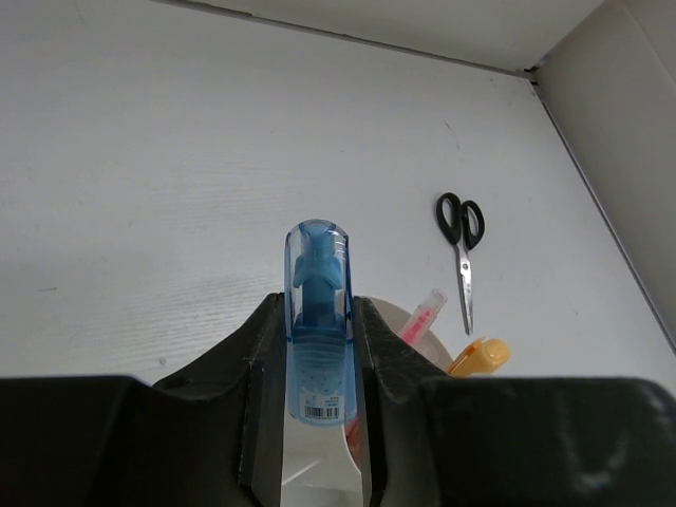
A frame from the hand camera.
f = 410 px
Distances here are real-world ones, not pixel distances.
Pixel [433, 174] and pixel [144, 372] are 35.6 centimetres apart.
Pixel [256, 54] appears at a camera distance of 41.8 centimetres.
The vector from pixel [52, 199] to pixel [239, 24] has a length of 26.7 centimetres.
